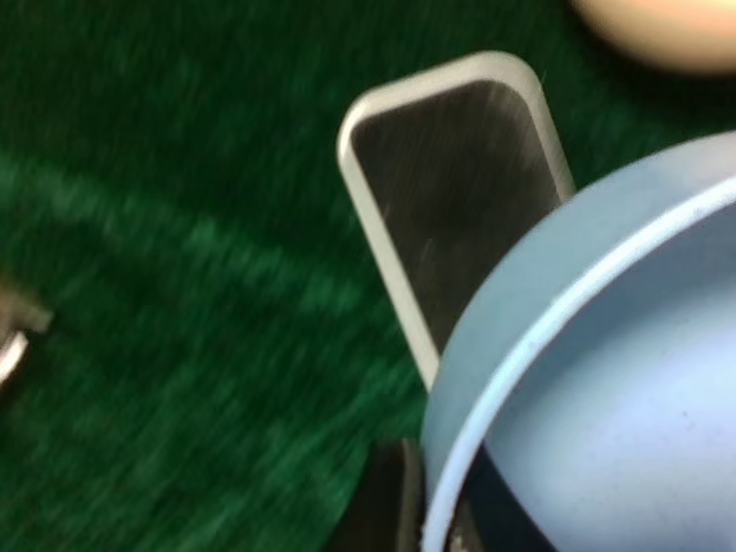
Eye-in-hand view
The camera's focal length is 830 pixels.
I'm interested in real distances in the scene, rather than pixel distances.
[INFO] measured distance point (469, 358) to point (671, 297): 4.4cm.
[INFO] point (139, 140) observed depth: 25.3cm.
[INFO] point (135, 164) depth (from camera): 25.4cm.
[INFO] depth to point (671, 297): 13.1cm.
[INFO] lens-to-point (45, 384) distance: 26.5cm.
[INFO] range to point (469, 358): 10.5cm.
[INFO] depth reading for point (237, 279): 26.1cm.
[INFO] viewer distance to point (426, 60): 25.2cm.
